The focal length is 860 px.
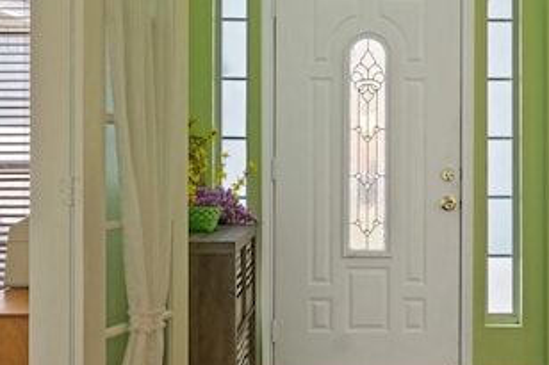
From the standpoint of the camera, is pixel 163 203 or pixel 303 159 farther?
pixel 303 159

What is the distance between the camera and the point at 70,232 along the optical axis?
3.00 metres

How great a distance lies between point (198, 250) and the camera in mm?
3840

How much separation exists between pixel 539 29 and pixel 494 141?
650 mm

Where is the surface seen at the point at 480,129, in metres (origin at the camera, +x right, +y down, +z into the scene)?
(1.11, -0.29, 4.55)

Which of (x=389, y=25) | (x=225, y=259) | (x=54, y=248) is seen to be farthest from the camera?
(x=389, y=25)

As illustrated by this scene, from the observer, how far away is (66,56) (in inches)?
117

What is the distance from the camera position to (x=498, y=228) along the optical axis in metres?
4.65

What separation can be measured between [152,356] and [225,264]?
23.4 inches

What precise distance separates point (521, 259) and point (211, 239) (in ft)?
5.80

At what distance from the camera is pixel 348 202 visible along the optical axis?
4625 mm

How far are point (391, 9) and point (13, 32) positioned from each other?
200cm

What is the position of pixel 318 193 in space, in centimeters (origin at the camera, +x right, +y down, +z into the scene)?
(24, 6, 463)

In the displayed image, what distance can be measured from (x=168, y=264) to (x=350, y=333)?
5.03 ft

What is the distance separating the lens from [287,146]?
4630 mm

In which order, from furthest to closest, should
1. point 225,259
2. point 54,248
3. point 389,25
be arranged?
point 389,25 → point 225,259 → point 54,248

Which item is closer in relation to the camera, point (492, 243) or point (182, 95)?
point (182, 95)

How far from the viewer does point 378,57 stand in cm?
457

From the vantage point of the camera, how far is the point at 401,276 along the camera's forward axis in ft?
15.1

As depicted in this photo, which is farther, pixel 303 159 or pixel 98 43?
pixel 303 159

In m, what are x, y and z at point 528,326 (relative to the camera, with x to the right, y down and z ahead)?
(1.37, 0.78, 4.58)

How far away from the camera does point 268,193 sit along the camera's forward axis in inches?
183

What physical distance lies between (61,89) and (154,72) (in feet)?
1.54
